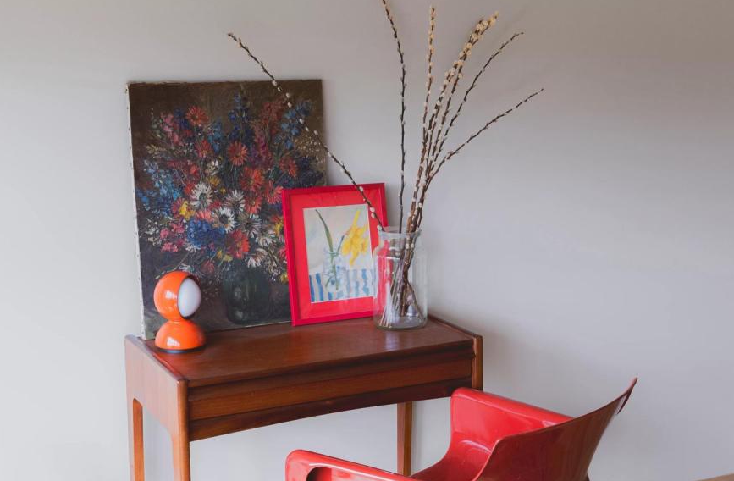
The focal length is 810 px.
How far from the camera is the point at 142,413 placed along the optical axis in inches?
82.8

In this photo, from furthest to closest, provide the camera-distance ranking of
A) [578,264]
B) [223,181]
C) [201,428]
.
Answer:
[578,264], [223,181], [201,428]

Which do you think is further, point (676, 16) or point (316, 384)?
point (676, 16)

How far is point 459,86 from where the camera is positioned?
2426 mm

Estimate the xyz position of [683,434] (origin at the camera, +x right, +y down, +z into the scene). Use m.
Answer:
(1.15, 0.70, 2.94)

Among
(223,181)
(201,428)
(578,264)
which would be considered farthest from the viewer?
(578,264)

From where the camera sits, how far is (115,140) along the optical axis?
6.70 feet

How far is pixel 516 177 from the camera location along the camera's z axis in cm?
256

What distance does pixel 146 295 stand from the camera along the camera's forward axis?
2.05 metres

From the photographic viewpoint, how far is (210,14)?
2096mm

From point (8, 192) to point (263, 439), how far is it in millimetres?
951

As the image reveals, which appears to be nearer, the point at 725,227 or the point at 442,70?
the point at 442,70

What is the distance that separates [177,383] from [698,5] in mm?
2124

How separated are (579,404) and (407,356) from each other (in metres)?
1.03

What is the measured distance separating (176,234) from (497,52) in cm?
111

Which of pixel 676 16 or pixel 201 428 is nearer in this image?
pixel 201 428

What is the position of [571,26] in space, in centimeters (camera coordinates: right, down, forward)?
(65, -68, 257)

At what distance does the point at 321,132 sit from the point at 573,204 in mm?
922

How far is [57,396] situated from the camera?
206 centimetres

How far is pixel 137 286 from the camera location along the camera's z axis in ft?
6.92

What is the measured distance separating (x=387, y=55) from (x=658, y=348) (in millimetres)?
1440

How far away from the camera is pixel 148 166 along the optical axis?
6.67ft

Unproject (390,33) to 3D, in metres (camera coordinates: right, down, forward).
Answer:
(0.07, -0.60, 2.33)
